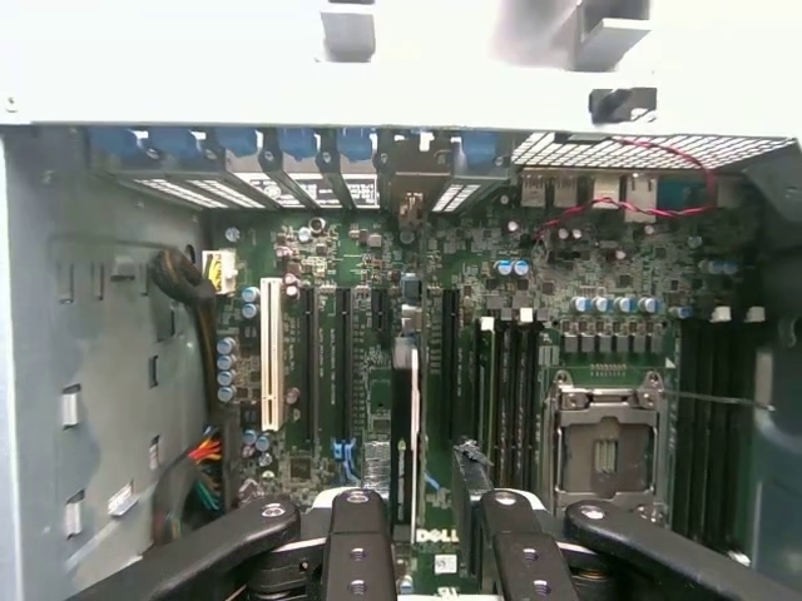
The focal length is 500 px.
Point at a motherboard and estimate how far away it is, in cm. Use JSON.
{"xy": [332, 301], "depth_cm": 28.6}
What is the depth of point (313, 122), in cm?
13.4
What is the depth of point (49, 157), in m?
0.155
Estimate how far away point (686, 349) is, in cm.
29.3
